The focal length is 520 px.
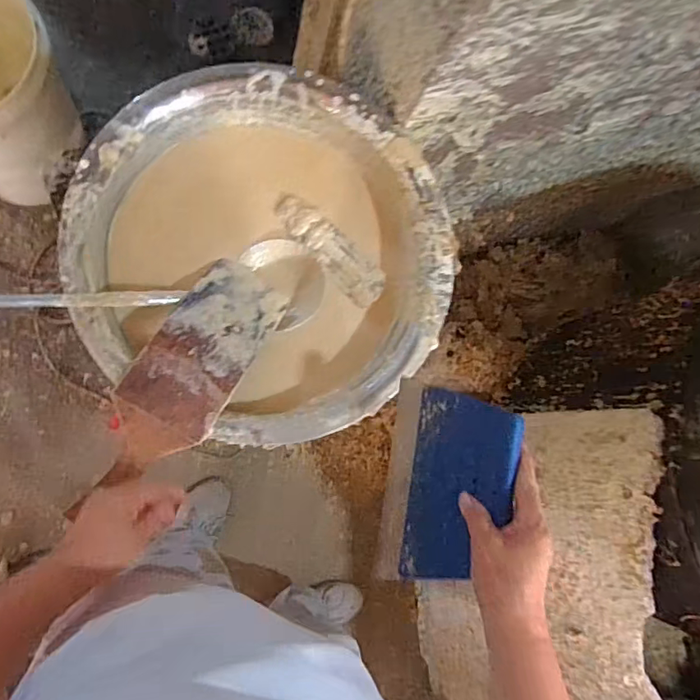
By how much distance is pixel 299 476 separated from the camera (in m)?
1.277

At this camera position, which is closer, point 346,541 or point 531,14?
point 531,14

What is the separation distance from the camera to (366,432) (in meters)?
1.290

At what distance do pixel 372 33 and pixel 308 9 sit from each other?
171mm

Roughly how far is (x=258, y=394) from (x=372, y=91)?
1.346 ft

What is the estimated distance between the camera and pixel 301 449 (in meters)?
1.283

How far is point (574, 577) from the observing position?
0.778 meters

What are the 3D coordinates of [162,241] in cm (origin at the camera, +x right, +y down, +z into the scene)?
(-27.8, -15.7, 74.7)

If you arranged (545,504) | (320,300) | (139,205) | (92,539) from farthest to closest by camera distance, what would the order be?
(545,504) > (139,205) > (320,300) > (92,539)

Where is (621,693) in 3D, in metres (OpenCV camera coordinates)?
(0.350, 0.452, 0.706)

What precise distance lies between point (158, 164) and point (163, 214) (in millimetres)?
68

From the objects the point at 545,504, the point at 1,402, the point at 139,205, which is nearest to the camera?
the point at 139,205

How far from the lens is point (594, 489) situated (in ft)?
2.458

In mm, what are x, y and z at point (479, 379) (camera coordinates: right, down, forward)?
(253, 62, 1093)

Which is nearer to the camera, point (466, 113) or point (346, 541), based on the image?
point (466, 113)

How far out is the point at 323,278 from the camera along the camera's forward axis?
2.133 feet

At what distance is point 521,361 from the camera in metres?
1.098

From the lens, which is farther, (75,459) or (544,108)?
(75,459)

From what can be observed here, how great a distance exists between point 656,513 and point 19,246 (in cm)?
129.1

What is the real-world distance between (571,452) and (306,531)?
0.712 meters

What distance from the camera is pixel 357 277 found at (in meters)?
0.662

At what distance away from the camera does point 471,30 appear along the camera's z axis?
0.492 metres

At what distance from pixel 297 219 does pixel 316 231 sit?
0.103 ft
